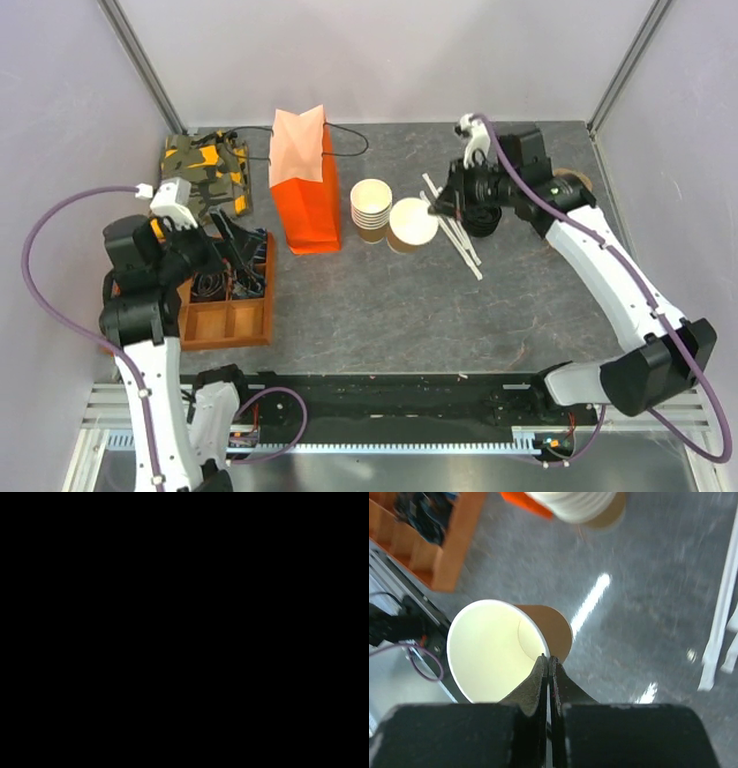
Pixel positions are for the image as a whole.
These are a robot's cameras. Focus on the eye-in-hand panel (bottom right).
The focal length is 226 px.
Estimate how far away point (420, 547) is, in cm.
47.4
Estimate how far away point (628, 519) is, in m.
0.310
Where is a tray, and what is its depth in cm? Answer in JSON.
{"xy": [456, 544], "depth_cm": 43.7}
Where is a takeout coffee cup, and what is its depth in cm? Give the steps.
Pixel: (485, 648)
Edge pixels: (451, 672), (554, 609)
Apparent span = √((554 − 451)² + (672 − 609)²) = 121 px
Physical span ≈ 10.5 cm
Distance = focal length × physical span ÷ apparent span = 226 × 10.5 ÷ 121 = 19.6 cm
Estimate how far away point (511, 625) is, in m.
0.218
